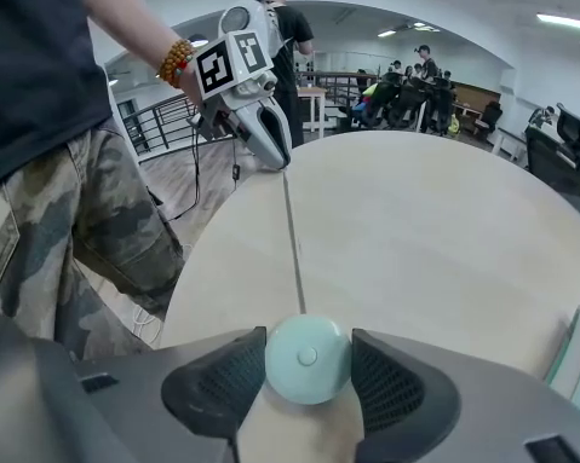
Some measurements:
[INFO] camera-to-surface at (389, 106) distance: 7 feet
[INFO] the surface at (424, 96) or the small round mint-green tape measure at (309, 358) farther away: the surface at (424, 96)
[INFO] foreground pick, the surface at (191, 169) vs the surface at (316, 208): the surface at (316, 208)
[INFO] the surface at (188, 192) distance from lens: 6 feet
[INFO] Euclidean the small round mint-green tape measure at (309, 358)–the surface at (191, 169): 9 feet
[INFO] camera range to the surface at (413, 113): 7 feet
